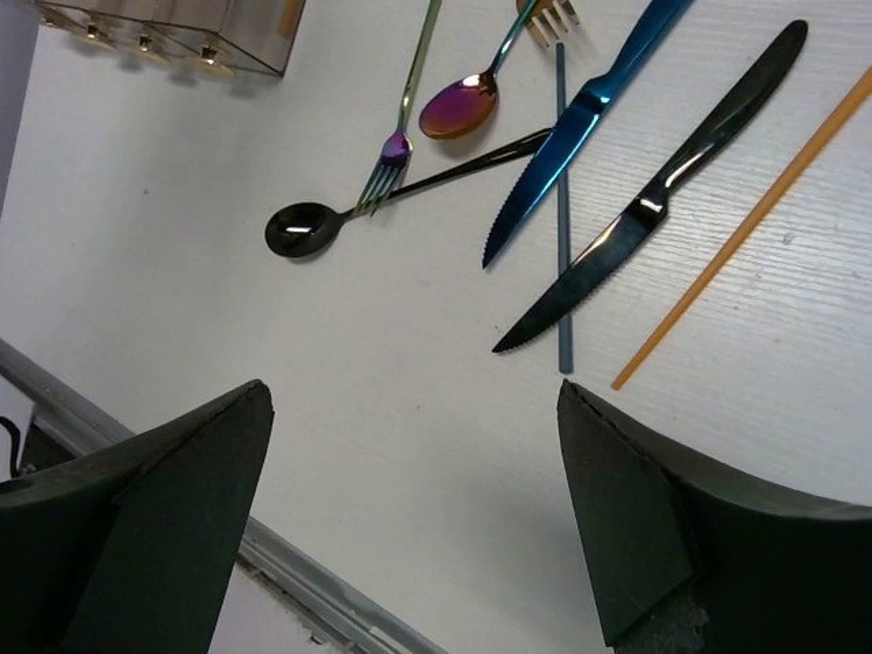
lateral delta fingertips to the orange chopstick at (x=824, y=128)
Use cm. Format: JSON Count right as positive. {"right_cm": 18.5}
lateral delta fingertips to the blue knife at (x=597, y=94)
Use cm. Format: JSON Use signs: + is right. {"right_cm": 9.3}
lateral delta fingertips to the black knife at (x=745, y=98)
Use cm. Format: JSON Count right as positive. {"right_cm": 15.6}
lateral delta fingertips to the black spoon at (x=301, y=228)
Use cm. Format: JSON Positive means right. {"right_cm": -8.8}
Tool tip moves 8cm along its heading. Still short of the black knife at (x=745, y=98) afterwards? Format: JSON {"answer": true}
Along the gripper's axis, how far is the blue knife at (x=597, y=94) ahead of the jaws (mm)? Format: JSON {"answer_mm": 204}
